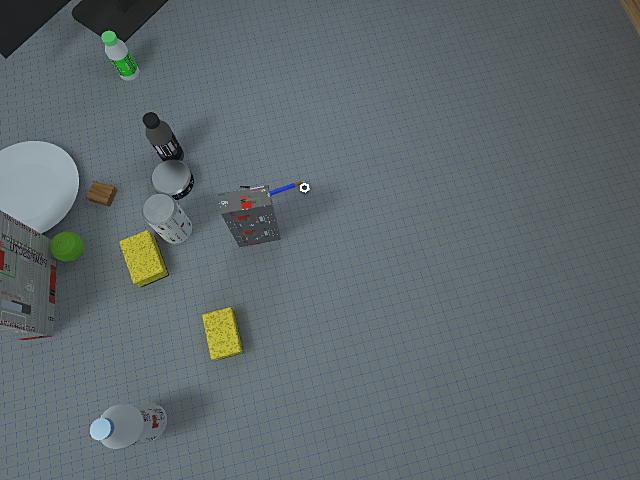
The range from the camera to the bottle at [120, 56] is 1051mm.
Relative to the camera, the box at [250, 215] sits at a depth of 845mm.
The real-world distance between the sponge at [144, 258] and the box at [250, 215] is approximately 260mm.
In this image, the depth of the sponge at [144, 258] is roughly 948mm.
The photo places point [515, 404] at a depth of 901mm.
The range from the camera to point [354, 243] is 1000mm.
